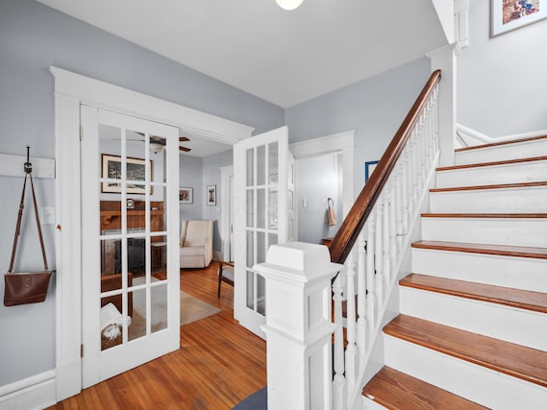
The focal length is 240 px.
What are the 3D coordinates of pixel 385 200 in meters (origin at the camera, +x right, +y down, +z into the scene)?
(0.53, -0.02, 1.16)

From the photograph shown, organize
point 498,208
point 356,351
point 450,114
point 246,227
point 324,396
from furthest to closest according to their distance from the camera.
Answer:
point 246,227 > point 450,114 > point 498,208 > point 356,351 > point 324,396

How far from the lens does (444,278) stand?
4.37 feet

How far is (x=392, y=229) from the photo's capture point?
4.04 feet

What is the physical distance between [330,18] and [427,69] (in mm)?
1081

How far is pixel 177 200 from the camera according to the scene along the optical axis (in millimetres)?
2150

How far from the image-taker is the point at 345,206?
107 inches

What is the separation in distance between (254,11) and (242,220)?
174 cm

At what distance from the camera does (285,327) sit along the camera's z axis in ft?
2.42

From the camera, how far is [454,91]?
1.88 metres

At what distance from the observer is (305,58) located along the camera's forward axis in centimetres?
219

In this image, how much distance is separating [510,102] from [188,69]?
124 inches

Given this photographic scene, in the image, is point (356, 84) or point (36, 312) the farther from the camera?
point (356, 84)

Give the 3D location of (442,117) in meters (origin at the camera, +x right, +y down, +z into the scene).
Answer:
(1.33, -0.69, 1.94)

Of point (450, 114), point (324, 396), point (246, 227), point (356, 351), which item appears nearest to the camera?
point (324, 396)

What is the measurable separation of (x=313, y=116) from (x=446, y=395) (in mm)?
2731

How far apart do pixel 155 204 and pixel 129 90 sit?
0.90m

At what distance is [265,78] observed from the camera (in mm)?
2499

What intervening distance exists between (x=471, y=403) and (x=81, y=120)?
2580 millimetres

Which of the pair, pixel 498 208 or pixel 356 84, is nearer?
pixel 498 208

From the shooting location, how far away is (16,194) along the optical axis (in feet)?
4.87

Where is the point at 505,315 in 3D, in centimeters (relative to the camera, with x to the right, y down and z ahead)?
(95, 45, 101)

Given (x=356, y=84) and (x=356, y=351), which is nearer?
(x=356, y=351)
